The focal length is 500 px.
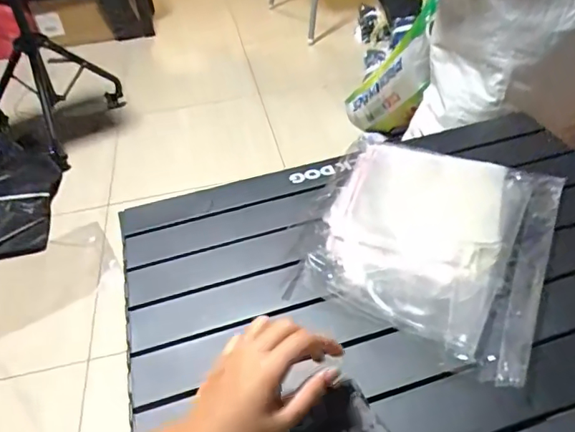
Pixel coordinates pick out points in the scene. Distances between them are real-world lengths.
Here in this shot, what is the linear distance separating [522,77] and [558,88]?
0.251ft

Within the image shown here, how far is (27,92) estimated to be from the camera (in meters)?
1.58

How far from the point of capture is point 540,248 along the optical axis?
516mm

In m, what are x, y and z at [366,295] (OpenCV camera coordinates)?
(0.079, 0.080, 0.500)

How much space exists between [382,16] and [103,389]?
1.71m

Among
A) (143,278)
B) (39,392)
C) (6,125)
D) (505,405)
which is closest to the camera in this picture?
(505,405)

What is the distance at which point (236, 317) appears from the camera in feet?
1.64

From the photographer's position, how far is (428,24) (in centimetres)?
100.7

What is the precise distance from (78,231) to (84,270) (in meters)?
0.14

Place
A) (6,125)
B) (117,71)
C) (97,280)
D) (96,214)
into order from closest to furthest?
1. (97,280)
2. (96,214)
3. (6,125)
4. (117,71)

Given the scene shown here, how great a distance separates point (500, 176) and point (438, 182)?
8.4cm

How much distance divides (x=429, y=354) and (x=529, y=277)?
0.455ft

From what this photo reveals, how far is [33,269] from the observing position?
4.008 ft

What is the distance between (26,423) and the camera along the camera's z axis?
1.00 meters

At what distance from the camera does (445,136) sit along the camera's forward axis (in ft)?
2.31

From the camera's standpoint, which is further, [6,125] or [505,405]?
[6,125]

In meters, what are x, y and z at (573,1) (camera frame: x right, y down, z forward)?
(0.402, -0.301, 0.688)

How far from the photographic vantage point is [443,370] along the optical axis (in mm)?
433

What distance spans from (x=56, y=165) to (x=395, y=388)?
4.639ft

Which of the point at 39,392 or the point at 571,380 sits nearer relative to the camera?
the point at 571,380

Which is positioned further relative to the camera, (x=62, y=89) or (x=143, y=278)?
(x=62, y=89)

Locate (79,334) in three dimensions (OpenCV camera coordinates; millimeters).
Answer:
(-431, 244, 1039)

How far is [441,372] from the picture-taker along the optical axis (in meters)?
0.43
